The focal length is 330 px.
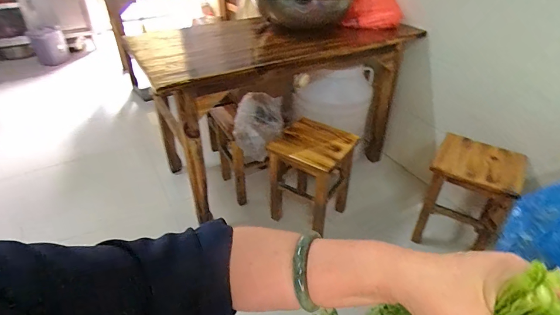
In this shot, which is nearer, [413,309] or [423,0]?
[413,309]

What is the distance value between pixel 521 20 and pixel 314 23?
0.871 m

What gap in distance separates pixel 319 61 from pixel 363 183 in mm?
891

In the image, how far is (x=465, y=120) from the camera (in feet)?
5.442

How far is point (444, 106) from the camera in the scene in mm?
1673

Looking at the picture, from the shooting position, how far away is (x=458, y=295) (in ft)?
0.731

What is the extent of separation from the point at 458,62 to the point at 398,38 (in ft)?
1.059

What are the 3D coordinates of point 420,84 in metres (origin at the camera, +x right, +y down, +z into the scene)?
(0.703, -0.368, 1.669)

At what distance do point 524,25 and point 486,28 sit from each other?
13.9 centimetres

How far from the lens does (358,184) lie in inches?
76.50

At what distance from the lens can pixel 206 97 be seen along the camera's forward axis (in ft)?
3.540

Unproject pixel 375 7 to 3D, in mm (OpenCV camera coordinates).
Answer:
(425, -671, 1489)

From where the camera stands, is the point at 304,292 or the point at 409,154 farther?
the point at 409,154

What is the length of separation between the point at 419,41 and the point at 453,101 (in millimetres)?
352

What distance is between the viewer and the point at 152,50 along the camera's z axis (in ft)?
3.915

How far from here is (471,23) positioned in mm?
1474

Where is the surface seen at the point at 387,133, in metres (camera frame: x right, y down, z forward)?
(0.589, -0.130, 1.827)

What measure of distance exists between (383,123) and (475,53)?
0.526m

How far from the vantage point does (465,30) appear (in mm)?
1501

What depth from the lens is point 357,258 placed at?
276 mm

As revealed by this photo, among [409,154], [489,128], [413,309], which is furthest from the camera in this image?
[409,154]

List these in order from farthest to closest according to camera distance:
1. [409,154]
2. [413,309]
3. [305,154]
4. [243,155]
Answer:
[409,154]
[243,155]
[305,154]
[413,309]

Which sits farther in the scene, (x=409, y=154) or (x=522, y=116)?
(x=409, y=154)
